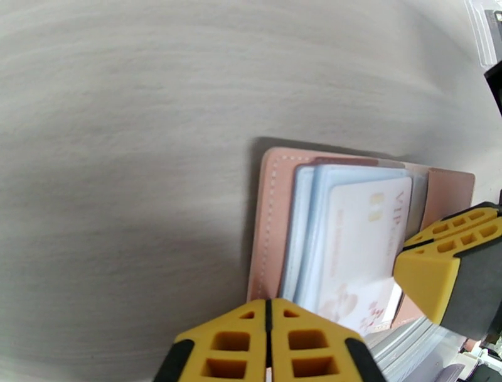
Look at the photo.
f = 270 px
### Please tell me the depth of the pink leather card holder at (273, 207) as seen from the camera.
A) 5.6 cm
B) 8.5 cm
B)

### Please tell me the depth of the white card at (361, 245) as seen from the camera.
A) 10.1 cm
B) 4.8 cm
A)

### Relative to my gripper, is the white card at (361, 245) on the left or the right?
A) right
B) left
A)

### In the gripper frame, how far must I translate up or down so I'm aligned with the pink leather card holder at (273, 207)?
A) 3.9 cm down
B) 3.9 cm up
B)

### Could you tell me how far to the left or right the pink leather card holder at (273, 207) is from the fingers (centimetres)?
0.2 cm to the right

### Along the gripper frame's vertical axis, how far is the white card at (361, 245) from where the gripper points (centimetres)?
1.6 cm up

